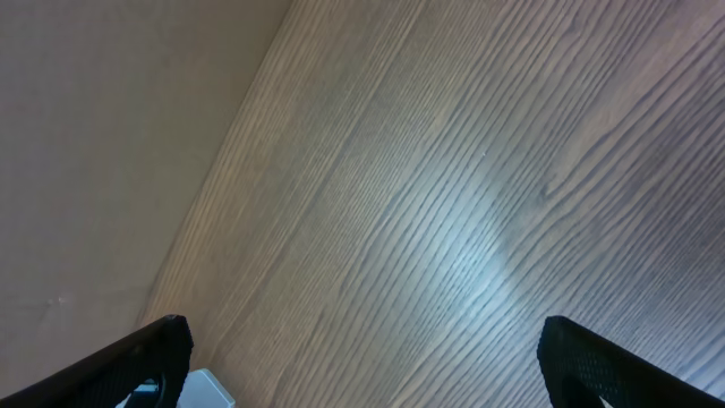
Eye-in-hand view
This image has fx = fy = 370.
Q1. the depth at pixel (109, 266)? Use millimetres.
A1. Approx. 482 mm.

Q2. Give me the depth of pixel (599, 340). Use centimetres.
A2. Approx. 7.6 cm.

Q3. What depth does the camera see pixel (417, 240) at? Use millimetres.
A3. Approx. 388 mm.

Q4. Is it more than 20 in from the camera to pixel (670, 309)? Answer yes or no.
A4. No.

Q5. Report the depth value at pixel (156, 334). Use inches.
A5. Approx. 3.2 in.

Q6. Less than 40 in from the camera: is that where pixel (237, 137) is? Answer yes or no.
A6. Yes.

